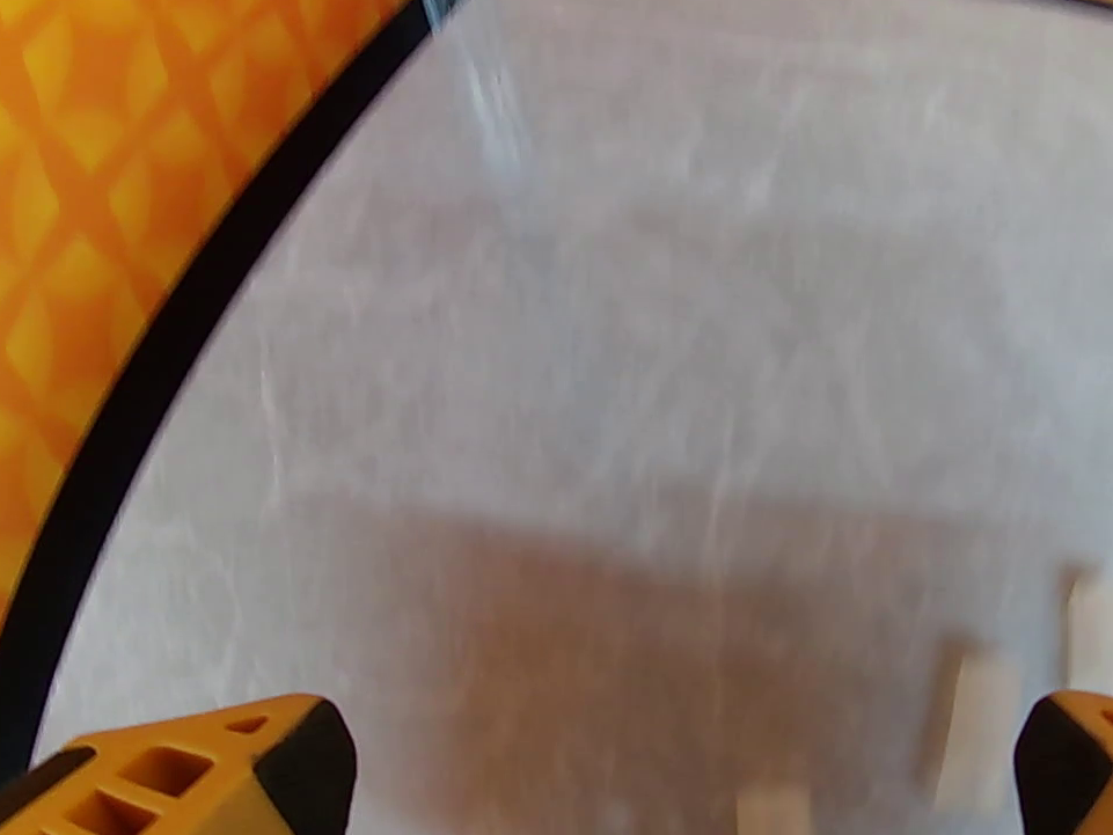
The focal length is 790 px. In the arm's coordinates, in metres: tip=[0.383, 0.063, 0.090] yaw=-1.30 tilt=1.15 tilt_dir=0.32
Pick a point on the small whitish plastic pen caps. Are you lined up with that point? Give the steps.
Small whitish plastic pen caps: at (976, 734)
Spot straight below the gripper: (670, 783)
Gap right in the picture ≈ 0.070 m
Gap up in the picture ≈ 0.002 m
Picture right, in the arm's axes = (cos(yaw), sin(yaw)) = (cos(-1.30), sin(-1.30)) = (0.267, -0.964)
Picture up, in the arm's axes = (-sin(yaw), cos(yaw)) = (0.964, 0.267)
Move = gap right × picture right + gap up × picture up = 0.070 × (0.267, -0.964) + 0.002 × (0.964, 0.267) = (0.021, -0.067) m
New position = tip + move = (0.383, 0.063) + (0.021, -0.067) = (0.404, -0.004) m
Distance to move = √(0.021² + (-0.067)²) = 0.070 m
Lined up (within 0.02 m)? 0.070 ≥ 0.02, so no
